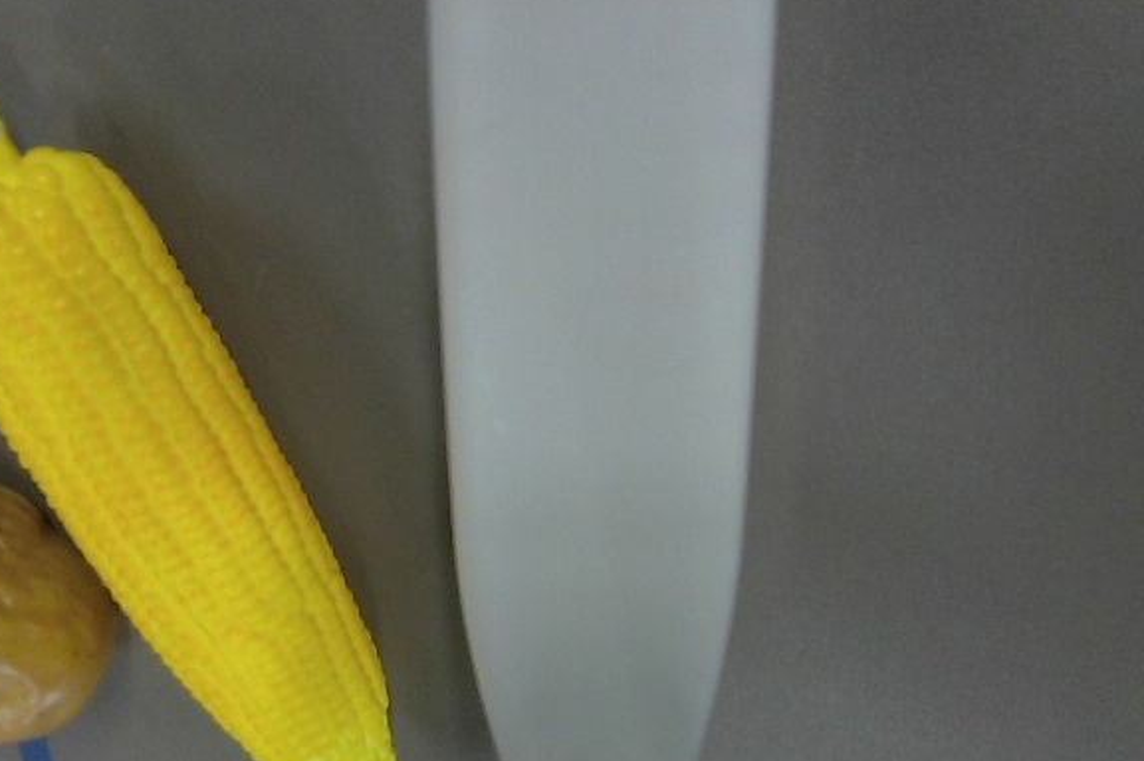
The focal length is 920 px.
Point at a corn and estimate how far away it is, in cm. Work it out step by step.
Pixel: (133, 476)
Edges: (49, 502), (244, 384)
Span in pixels = √((244 - 49)² + (502 - 384)²) = 228 px
True span ≈ 4.8 cm
Depth = focal length × true span / span in pixels = 920 × 4.8 / 228 = 19.4 cm
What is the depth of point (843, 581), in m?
0.22
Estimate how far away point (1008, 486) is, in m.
0.21
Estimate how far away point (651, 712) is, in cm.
17.3
